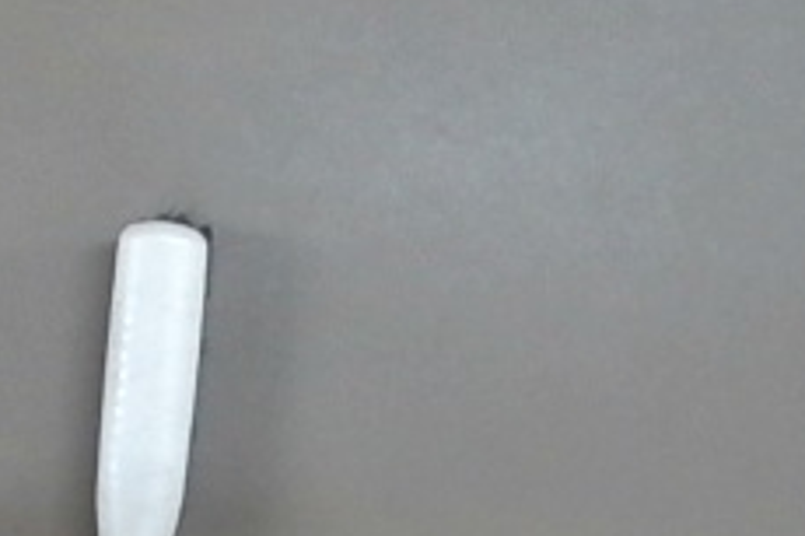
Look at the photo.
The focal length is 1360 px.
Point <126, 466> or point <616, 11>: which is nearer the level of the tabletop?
point <616, 11>

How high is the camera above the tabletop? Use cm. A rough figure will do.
62

